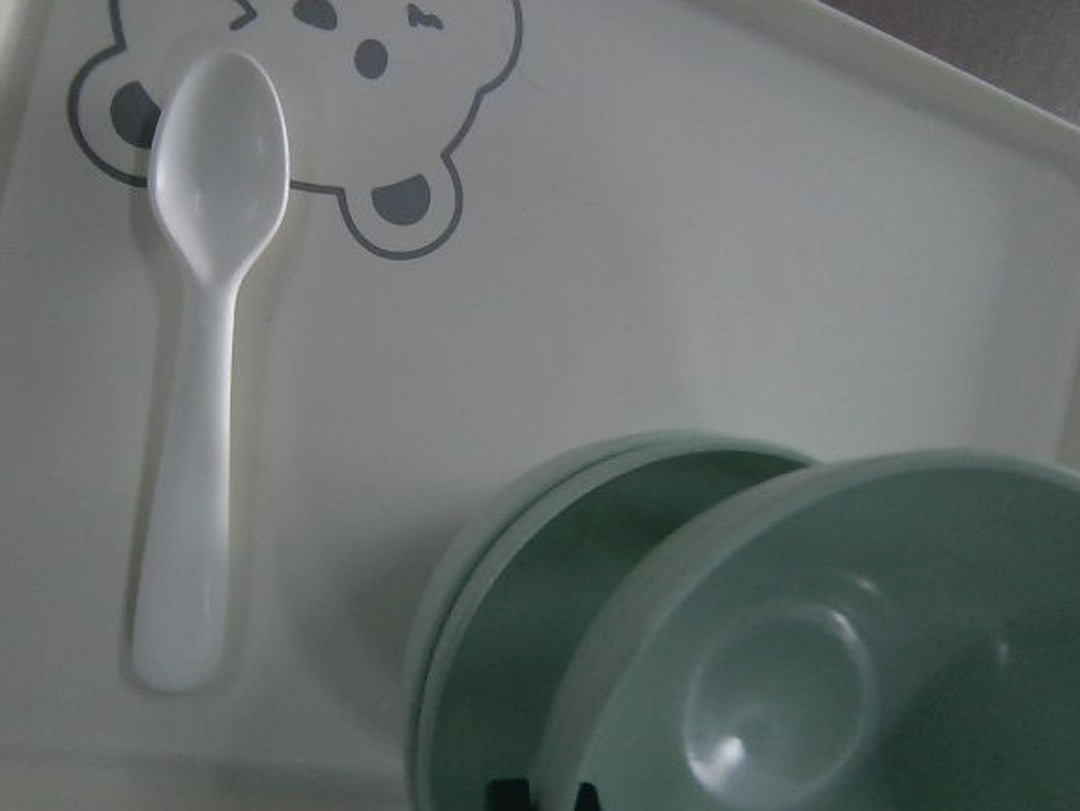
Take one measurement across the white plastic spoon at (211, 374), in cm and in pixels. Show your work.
Actual span: about 16.1 cm
Edge pixels: (200, 685), (223, 53)
Span in the image = sqrt((223 - 200)^2 + (685 - 53)^2) = 632 px
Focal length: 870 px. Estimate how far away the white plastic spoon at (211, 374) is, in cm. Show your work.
Depth = focal length * actual span / span in the image = 870 * 16.1 / 632 = 22.2 cm
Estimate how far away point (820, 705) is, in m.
0.198
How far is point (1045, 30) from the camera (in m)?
0.318
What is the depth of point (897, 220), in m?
0.297
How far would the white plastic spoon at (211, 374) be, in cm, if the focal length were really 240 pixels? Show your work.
Depth = focal length * actual span / span in the image = 240 * 16.1 / 632 = 6.1 cm
